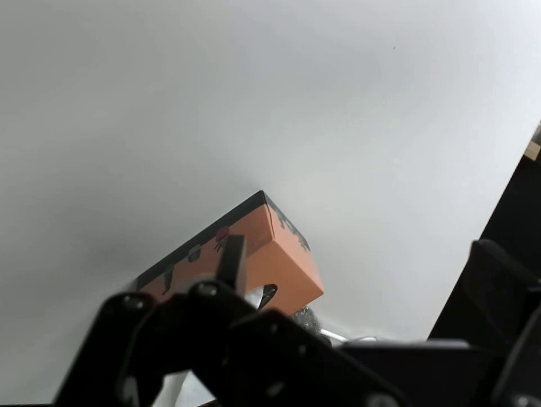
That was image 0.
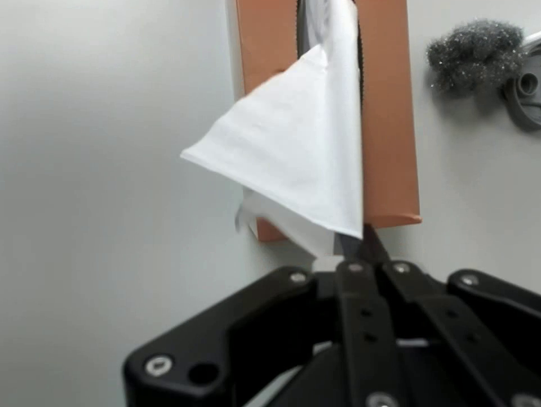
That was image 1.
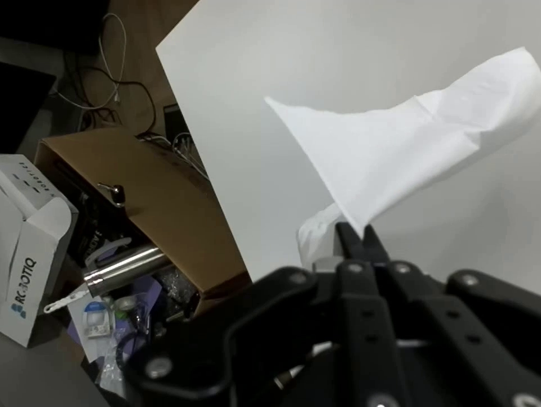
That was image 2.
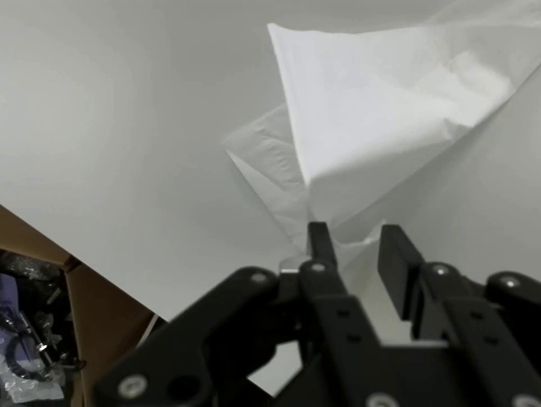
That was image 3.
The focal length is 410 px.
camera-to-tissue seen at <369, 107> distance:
22.2 cm
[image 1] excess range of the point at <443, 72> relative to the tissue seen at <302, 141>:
19.3 cm
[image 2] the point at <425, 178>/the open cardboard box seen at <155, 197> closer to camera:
The point at <425, 178>
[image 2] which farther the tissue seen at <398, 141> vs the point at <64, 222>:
The point at <64, 222>
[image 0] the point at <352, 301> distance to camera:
73.5 cm
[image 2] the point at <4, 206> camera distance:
116.2 cm
